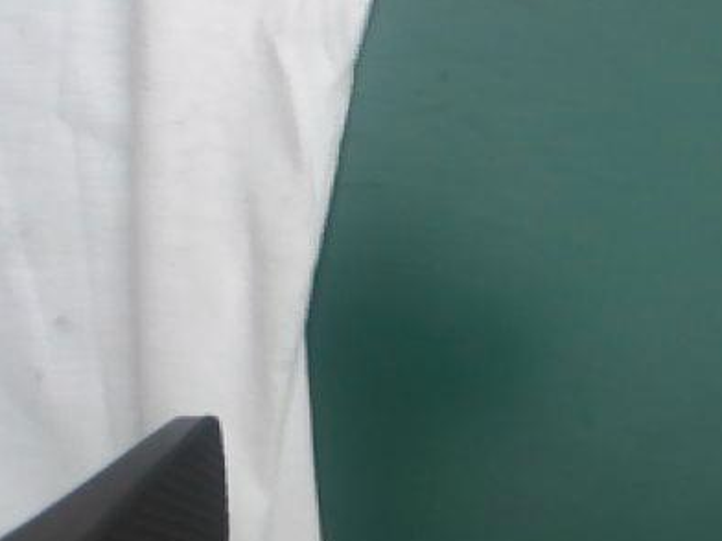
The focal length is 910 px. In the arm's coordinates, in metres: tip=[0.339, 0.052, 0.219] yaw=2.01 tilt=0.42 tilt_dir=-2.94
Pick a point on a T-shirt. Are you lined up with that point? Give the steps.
T-shirt: pixel (129, 23)
Where the gripper would land: (435, 381)
Error right in the image ~ -0.084 m
Error up in the image ~ 0.096 m
Image right, in the arm's axes = (cos(yaw), sin(yaw)) = (cos(2.01), sin(2.01)) = (-0.425, 0.905)
Image up, in the arm's axes = (-sin(yaw), cos(yaw)) = (-0.905, -0.425)
Move = error right * image right + error up * image up = -0.084 * (-0.425, 0.905) + 0.096 * (-0.905, -0.425) = (-0.051, -0.117) m
New position = tip + move = (0.339, 0.052) + (-0.051, -0.117) = (0.288, -0.065) m
Length of the move = sqrt((-0.051)**2 + (-0.117)**2) = 0.128 m
Lined up (within 0.02 m)? 0.128 >= 0.02, so no
